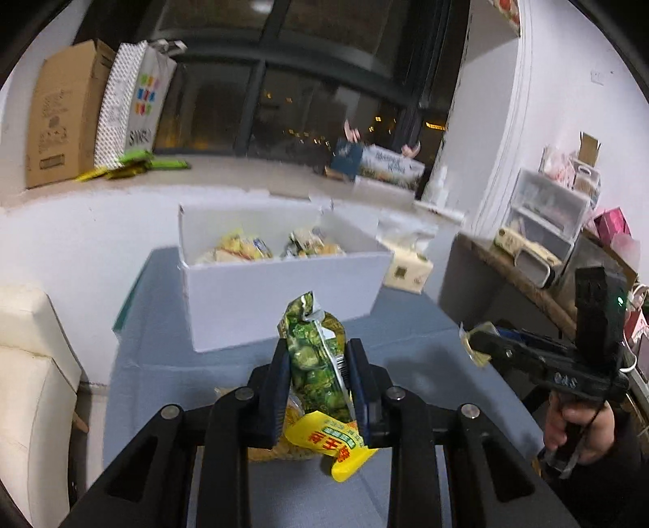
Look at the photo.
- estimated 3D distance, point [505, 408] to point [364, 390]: 0.373 m.
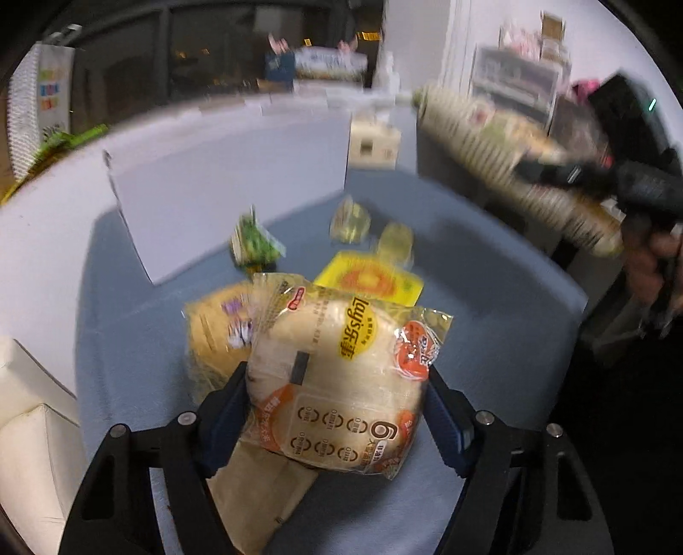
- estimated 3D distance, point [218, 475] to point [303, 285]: 0.111 m.
